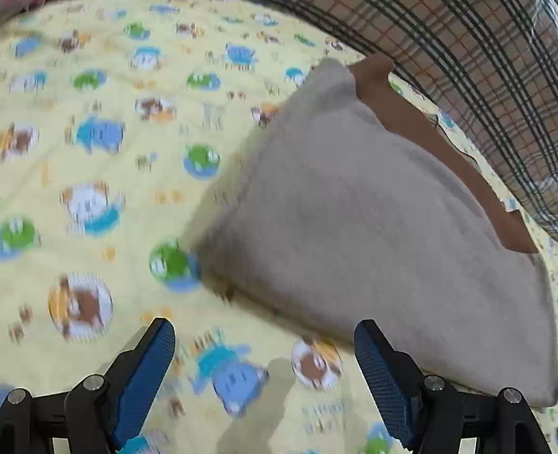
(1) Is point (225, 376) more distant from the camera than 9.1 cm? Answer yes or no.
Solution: yes
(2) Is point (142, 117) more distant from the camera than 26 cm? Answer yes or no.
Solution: no
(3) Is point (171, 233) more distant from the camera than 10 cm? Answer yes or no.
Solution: yes
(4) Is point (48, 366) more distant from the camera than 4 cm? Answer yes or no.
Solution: yes
